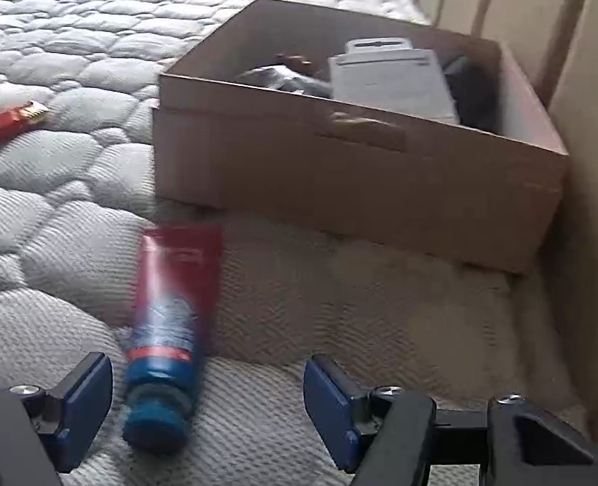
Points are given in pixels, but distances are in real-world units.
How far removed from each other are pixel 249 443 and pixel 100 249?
0.385 feet

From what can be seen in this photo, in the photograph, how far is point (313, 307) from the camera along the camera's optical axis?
0.23 m

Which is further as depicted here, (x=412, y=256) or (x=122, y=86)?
(x=122, y=86)

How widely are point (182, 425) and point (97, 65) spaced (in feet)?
1.18

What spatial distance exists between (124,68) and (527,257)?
1.128 ft

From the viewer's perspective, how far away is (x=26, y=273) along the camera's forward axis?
0.704ft

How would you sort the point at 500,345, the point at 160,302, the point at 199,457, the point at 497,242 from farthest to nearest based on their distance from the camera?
the point at 497,242 → the point at 500,345 → the point at 160,302 → the point at 199,457

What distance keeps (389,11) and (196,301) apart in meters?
0.65

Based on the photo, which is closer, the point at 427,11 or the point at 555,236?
the point at 555,236

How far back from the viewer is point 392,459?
0.07 metres

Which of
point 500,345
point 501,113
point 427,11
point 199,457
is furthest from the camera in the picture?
point 427,11

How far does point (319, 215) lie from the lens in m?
0.27

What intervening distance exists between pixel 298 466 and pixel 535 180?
0.17m

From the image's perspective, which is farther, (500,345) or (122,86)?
(122,86)

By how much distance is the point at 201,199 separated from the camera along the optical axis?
0.28 metres

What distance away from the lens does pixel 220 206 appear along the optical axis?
0.909 feet

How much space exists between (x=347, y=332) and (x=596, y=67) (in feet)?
0.63

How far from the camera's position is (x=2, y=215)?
24.4 centimetres

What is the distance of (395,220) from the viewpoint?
0.857 ft

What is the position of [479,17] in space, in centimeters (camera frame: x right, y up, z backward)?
(18.0, 21.2, -46.8)

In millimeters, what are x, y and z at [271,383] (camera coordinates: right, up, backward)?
(-9, -52, -196)

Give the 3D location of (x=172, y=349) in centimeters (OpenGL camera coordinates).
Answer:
(-4.3, -3.7, -18.1)

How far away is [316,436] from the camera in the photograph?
17.9cm
